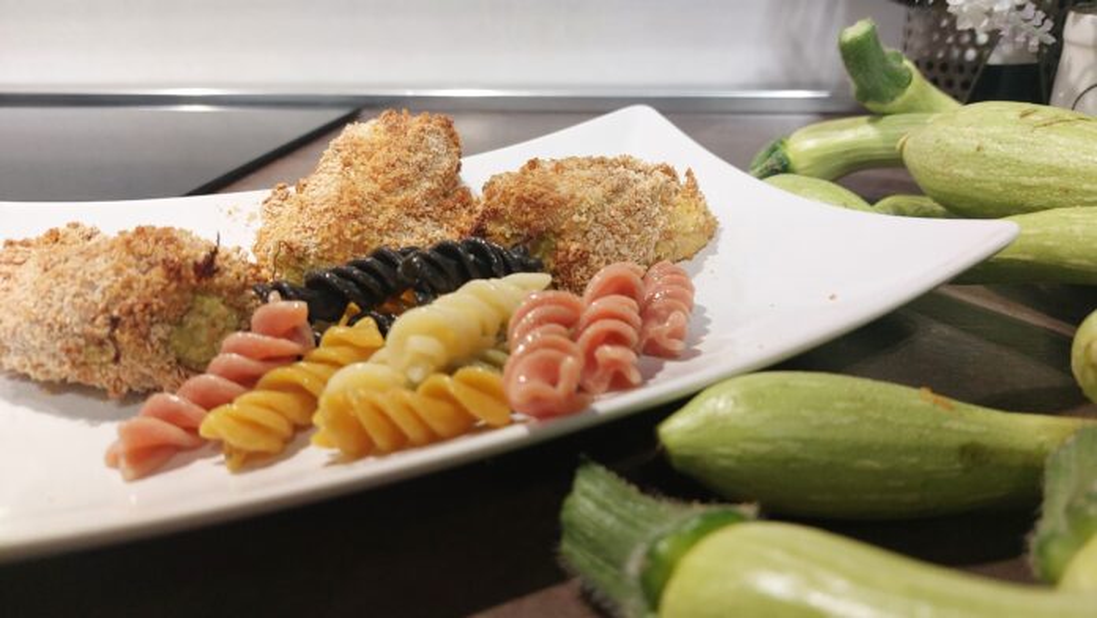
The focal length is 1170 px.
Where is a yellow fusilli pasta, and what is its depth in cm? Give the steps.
Location: (405, 409)
Edge pixels: (314, 418), (505, 398)
Apparent span = √((505 - 314)² + (418 - 398)²) = 192 px
Actual span ≈ 4.3 cm
Depth = focal length × actual span / apparent span = 1170 × 4.3 / 192 = 26.2 cm
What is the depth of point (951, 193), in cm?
38.7
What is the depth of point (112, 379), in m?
0.301
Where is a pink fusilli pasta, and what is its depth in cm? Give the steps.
Location: (210, 388)
Edge pixels: (115, 467), (308, 308)
Apparent span = √((308 - 115)² + (467 - 308)²) = 250 px
Actual span ≈ 6.1 cm
Depth = focal length × actual span / apparent span = 1170 × 6.1 / 250 = 28.5 cm
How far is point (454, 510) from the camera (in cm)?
27.3
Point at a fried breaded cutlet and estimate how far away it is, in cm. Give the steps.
Location: (594, 213)
Edge pixels: (481, 210), (714, 219)
Apparent span = √((714 - 481)² + (219 - 210)²) = 233 px
Actual span ≈ 7.2 cm
Depth = focal length × actual span / apparent span = 1170 × 7.2 / 233 = 36.2 cm
